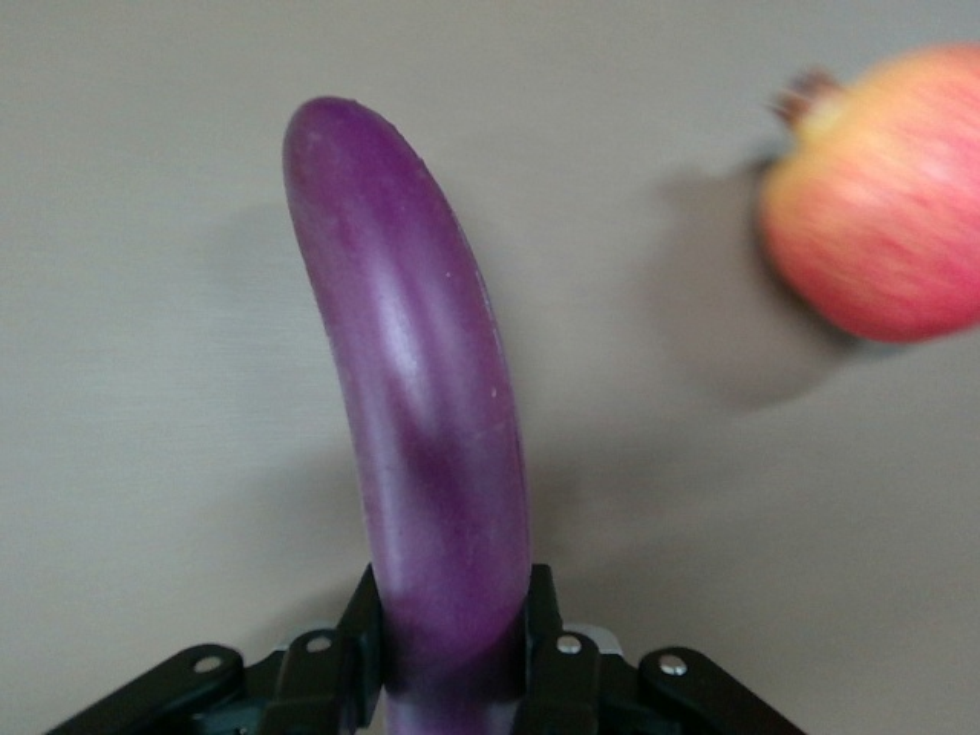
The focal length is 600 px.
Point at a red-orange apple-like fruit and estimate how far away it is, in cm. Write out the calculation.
Pixel: (888, 199)
Endpoints: (868, 72), (868, 339)
Size in the image = 339 - 72 = 267 px
True size ~ 7.2 cm
Distance from the camera = focal length * true size / size in the image = 600 * 7.2 / 267 = 16.2 cm
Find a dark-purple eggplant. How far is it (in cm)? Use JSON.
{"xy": [415, 383], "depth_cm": 11.0}
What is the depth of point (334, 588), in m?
0.179
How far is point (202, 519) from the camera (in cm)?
17.6
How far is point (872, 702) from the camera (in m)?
0.198
